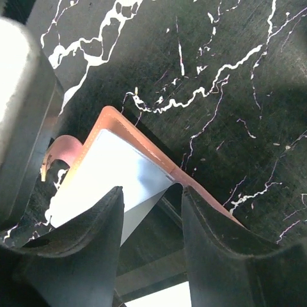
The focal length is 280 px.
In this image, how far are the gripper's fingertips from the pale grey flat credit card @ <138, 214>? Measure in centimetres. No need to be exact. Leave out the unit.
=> 4
